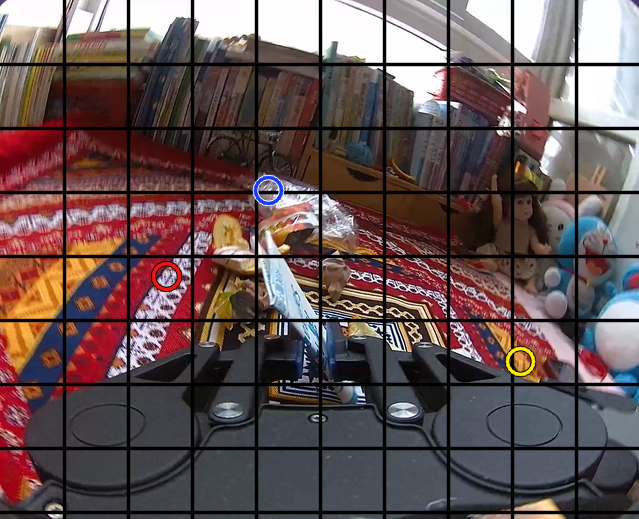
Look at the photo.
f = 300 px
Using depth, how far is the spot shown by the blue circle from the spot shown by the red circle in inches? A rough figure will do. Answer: The distance is about 7 inches.
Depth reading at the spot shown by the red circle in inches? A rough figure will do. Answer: Its depth is about 9 inches.
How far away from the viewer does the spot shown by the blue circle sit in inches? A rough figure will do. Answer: The camera is 14 inches from the spot shown by the blue circle.
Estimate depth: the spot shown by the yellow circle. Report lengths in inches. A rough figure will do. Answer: The depth is 12 inches.
